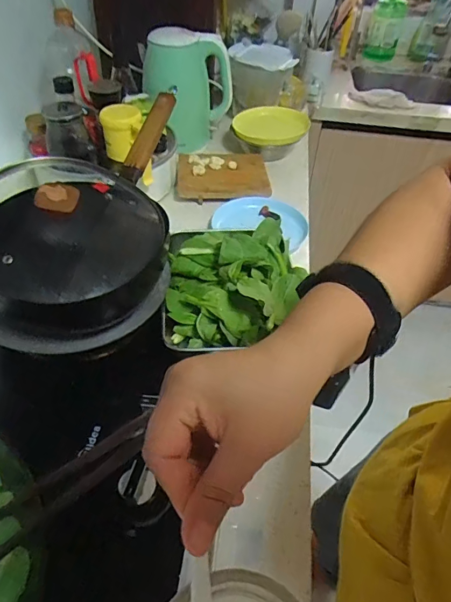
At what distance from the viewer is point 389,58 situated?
1.393 meters

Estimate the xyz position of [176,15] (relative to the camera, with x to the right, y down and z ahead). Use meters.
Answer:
(-0.091, -0.527, 0.798)

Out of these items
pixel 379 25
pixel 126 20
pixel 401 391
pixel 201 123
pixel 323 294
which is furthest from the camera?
pixel 401 391

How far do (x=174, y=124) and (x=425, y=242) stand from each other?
0.826m

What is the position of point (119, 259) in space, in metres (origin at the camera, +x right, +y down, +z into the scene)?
(-0.155, -0.061, 0.629)

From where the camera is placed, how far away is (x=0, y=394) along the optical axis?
581 millimetres

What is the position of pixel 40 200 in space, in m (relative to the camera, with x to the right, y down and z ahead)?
(-0.208, -0.114, 0.487)

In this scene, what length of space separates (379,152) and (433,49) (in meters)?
0.412

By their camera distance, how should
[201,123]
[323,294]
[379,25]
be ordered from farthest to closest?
1. [379,25]
2. [201,123]
3. [323,294]

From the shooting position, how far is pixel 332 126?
4.051 feet

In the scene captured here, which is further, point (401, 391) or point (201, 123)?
point (401, 391)

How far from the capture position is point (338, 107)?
3.957ft

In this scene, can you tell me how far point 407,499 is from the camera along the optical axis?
0.352 meters

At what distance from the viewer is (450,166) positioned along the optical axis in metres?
0.311

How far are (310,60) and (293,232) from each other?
1.717 feet

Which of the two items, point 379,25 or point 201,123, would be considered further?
point 379,25

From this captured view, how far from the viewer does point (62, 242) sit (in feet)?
1.962

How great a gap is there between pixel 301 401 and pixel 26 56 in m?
0.858

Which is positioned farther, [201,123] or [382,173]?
[382,173]

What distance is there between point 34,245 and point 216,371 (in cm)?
44.5

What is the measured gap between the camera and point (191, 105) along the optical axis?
95.3 centimetres

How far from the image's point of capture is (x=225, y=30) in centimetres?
113.9

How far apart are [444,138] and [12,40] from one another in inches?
44.69
